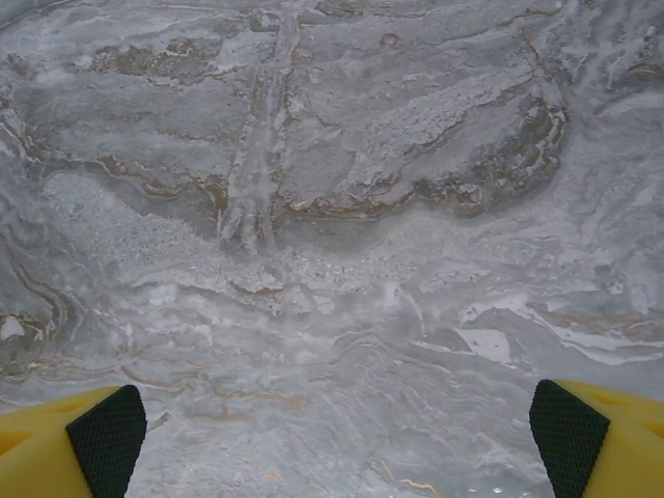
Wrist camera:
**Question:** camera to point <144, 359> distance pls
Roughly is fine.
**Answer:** 30cm

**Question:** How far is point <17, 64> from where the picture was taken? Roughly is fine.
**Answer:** 37cm

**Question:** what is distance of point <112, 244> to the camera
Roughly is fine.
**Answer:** 32cm

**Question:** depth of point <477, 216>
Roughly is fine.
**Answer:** 28cm

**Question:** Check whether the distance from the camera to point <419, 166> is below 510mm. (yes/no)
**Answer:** yes

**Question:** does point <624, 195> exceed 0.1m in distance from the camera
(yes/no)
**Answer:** yes

